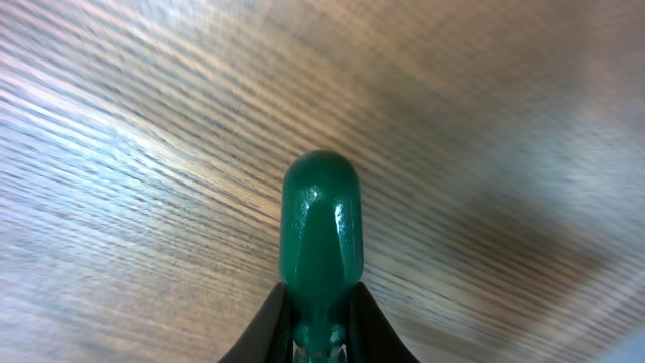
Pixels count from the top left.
camera to point [432, 129] distance pls
[inches] Roughly is fine. Write numbers in words.
Three inches.
Could you estimate how far point [194, 117] is from the camera in inches? Roughly is fine. Write numbers in words.
Three inches.
So is point [85, 281] further from the camera than 9 inches, would you say?
No.
Which is closer: point [32, 67], point [486, 347]?
Point [32, 67].
In this picture, how far from the camera is point [5, 197] in inches? Roughly is fine. Write numbers in words.
Four inches.
How distant is point [67, 43] from point [432, 129] in inches? Roughly is fine. Write numbers in words.
Four inches.
